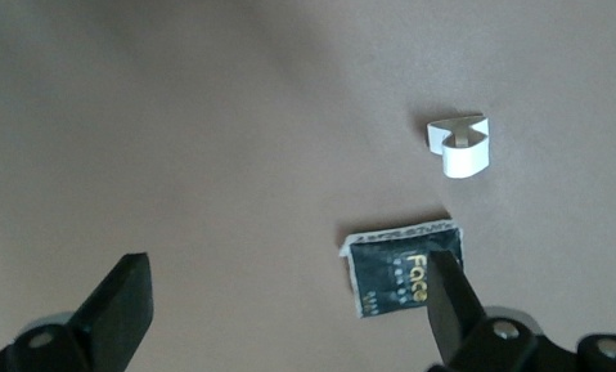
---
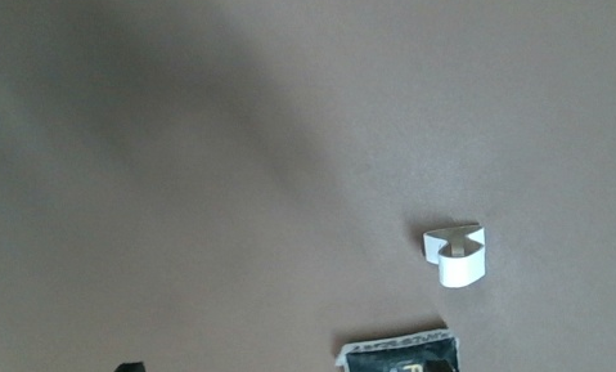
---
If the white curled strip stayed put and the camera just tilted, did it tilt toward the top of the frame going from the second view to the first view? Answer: No.
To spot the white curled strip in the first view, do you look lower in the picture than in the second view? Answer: No.
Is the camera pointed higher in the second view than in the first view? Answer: Yes.
